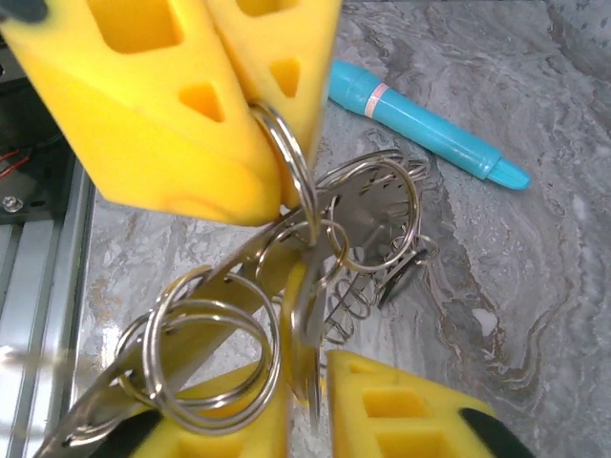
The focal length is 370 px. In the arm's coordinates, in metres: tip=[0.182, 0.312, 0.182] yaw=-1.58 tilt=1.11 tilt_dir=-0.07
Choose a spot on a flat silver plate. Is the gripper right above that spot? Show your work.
Flat silver plate: pixel (197, 320)
Spot straight below the gripper: (280, 456)
Gap right in the picture ≈ -0.027 m
Gap up in the picture ≈ 0.006 m
Picture right, in the arm's axes = (cos(yaw), sin(yaw)) = (cos(-1.58), sin(-1.58)) = (-0.009, -1.000)
Picture up, in the arm's axes = (-sin(yaw), cos(yaw)) = (1.000, -0.009)
Move = gap right × picture right + gap up × picture up = -0.027 × (-0.009, -1.000) + 0.006 × (1.000, -0.009) = (0.006, 0.027) m
Target = tip + move = (0.182, 0.312) + (0.006, 0.027) = (0.188, 0.339) m
Distance to move = √(0.006² + 0.027²) = 0.028 m
Lined up (within 0.02 m)? 0.028 ≥ 0.02, so no
